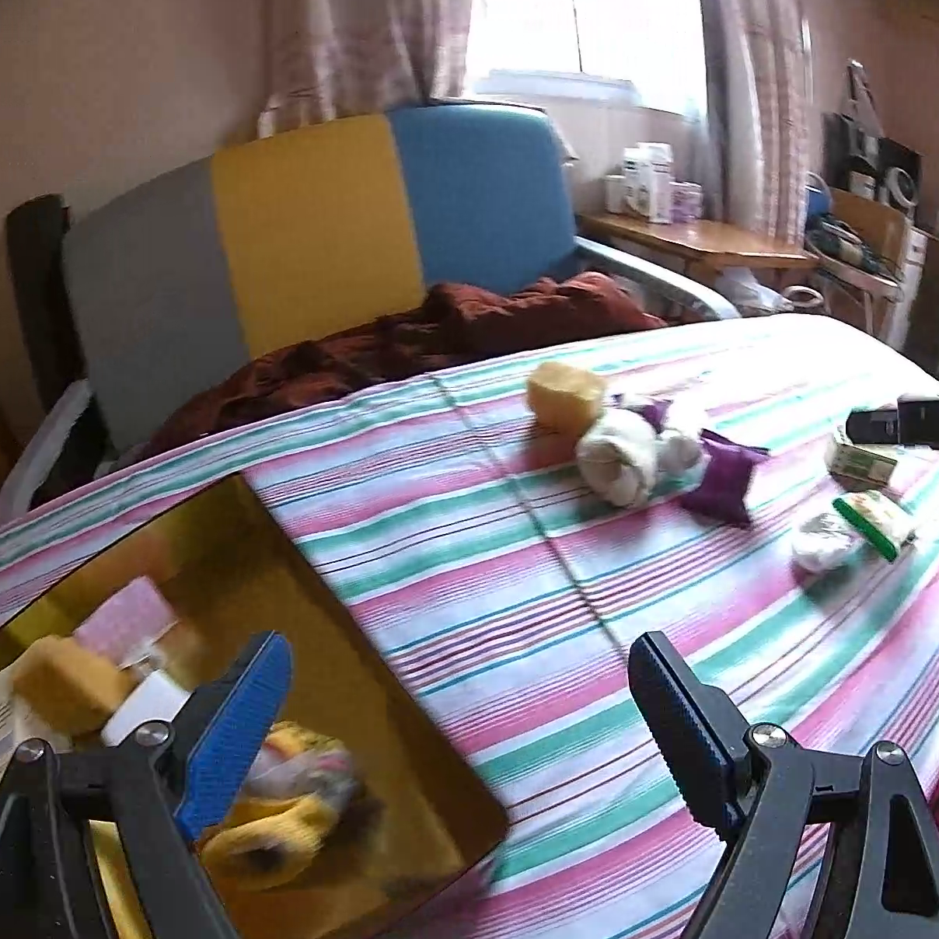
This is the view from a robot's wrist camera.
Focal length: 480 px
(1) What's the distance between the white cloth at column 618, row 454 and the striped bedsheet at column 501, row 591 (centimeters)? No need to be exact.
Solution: They're about 12 centimeters apart.
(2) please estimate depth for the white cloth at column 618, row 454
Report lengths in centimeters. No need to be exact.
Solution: 30 centimeters or so.
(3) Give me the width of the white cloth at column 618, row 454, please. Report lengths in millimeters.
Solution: Around 57 millimeters across.
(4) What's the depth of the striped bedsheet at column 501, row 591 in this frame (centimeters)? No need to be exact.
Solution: Estimated at 27 centimeters.
